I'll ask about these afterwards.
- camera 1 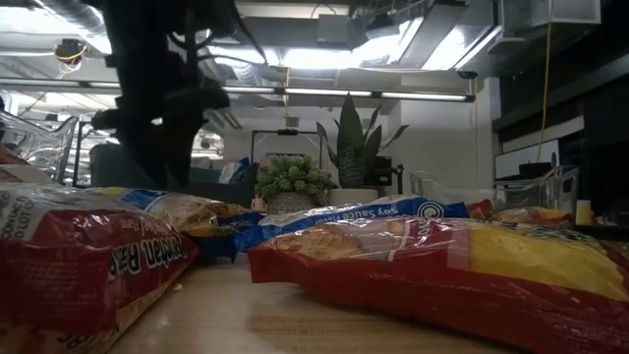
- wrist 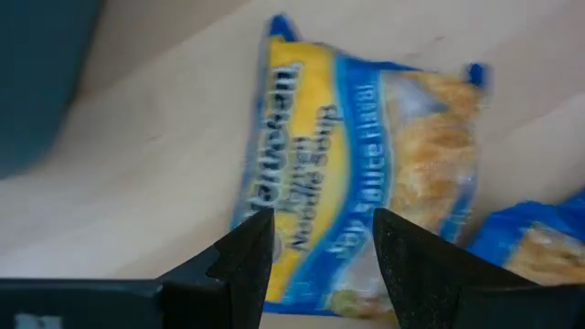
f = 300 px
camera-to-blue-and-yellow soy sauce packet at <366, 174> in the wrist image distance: 13.9 cm
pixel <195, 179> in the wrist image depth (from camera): 17.5 cm
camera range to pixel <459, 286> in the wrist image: 5.8 cm
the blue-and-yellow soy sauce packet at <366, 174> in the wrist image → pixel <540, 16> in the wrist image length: 14.6 cm
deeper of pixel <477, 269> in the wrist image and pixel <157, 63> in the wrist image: pixel <157, 63> in the wrist image
